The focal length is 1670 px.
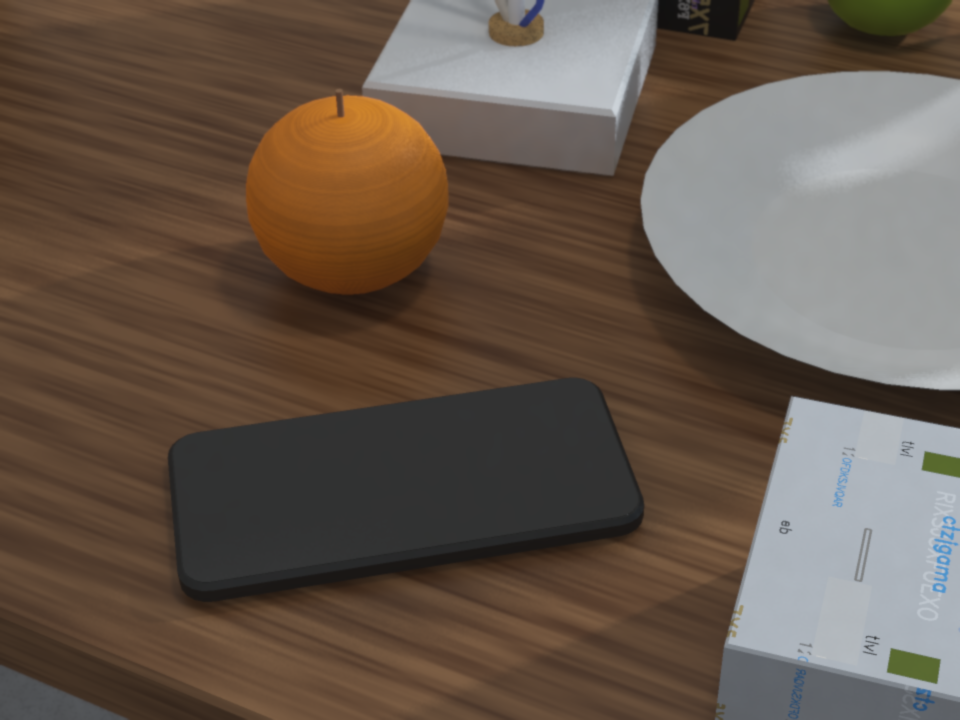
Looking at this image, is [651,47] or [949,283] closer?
[949,283]

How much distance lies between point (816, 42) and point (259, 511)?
1.210 feet

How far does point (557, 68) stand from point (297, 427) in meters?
0.21

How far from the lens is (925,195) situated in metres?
0.65

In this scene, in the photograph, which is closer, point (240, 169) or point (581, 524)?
point (581, 524)

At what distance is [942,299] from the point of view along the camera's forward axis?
0.60m

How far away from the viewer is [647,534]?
52.1 centimetres

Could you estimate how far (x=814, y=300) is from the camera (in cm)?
60.1

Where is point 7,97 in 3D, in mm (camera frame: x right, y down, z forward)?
(-205, -114, 723)

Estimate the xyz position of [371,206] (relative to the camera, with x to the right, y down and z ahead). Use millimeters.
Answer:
(-37, -53, 571)

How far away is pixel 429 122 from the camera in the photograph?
0.67 m

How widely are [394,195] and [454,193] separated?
0.09 metres

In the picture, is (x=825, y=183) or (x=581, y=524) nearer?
(x=581, y=524)

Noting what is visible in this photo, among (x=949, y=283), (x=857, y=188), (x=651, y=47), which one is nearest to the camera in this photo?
(x=949, y=283)

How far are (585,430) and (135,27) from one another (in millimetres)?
343

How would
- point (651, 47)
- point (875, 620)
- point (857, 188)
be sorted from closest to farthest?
1. point (875, 620)
2. point (857, 188)
3. point (651, 47)

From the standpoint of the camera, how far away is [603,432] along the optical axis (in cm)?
54.4

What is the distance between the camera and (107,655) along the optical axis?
489 millimetres

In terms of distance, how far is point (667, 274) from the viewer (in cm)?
62.1

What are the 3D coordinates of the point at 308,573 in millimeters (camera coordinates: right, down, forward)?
(-52, 64, 502)

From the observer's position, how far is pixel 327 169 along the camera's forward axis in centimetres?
56.9

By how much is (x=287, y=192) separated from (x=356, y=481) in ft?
0.36

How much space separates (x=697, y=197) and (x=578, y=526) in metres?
0.17
